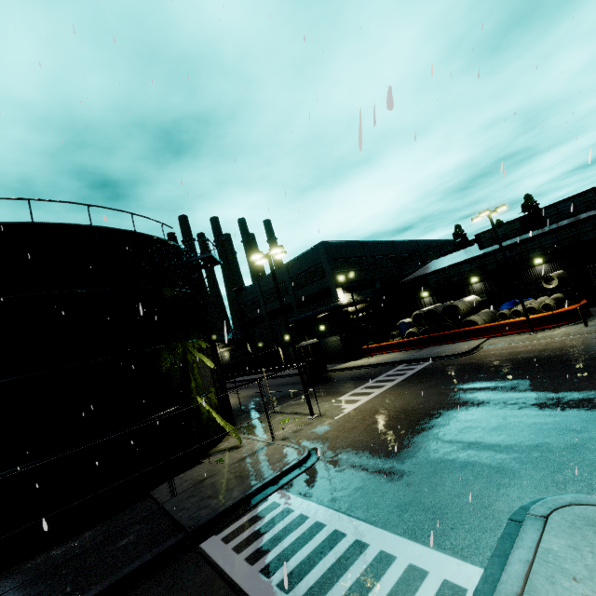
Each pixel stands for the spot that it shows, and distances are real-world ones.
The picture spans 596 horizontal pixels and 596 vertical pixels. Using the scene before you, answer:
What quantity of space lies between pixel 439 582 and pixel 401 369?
1950 cm

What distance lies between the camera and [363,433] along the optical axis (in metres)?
13.0

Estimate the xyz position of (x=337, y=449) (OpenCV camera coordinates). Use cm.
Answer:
(161, 616, 1213)

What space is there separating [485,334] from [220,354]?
58.8 meters

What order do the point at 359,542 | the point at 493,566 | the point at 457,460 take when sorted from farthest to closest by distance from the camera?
the point at 457,460 > the point at 359,542 > the point at 493,566

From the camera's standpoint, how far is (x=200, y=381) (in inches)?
659

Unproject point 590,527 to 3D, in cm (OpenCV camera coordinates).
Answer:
(515, 404, 524)

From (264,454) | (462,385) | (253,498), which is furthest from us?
(462,385)

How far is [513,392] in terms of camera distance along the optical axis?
42.2 ft

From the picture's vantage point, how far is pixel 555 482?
6910 millimetres

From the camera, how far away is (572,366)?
13969mm

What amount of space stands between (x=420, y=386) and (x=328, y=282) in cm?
2148

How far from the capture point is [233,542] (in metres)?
8.05

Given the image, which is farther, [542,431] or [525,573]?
[542,431]

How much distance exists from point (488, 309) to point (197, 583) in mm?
33080

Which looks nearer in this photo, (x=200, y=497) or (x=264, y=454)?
(x=200, y=497)

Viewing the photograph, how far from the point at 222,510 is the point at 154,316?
9.53 meters

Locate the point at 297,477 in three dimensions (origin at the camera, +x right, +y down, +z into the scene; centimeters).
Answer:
(-2, 645, 1072)

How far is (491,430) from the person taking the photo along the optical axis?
1013cm

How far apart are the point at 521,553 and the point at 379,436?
7.29m

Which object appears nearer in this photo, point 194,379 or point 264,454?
point 264,454

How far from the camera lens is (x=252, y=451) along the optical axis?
13922 millimetres

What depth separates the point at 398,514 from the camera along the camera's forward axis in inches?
289
